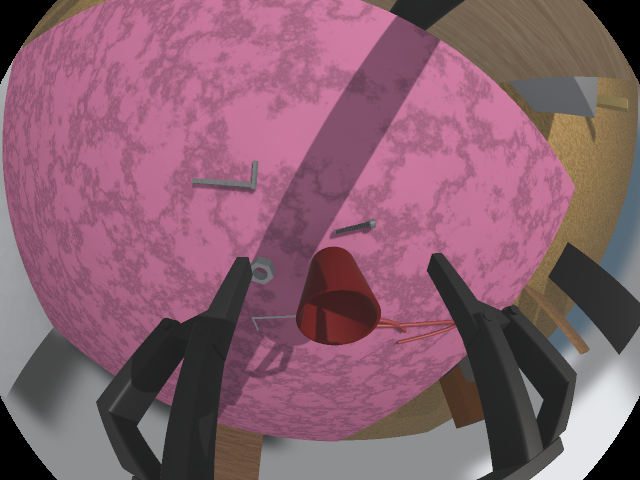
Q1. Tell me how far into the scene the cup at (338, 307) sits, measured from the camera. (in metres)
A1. About 0.220 metres.

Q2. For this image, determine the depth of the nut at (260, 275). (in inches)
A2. About 9.5 inches.

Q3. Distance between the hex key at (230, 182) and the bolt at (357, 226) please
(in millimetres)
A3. About 131 millimetres.

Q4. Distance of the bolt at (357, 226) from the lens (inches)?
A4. About 8.5 inches.

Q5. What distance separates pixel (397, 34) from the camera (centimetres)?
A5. About 13.5 centimetres.

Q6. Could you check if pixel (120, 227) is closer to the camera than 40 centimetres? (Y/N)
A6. Y.

